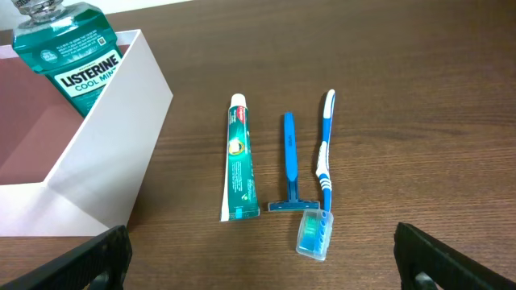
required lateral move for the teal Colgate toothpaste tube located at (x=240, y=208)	Left.
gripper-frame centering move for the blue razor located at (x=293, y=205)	3 cm right, 7 cm down.
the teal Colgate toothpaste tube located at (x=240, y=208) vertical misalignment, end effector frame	7 cm down.
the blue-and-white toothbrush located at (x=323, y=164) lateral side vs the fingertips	Right.
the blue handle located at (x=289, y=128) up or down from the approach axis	Down.
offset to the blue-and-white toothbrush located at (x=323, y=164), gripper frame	6 cm right, 5 cm down, 14 cm forward.
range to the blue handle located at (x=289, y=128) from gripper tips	19 cm.
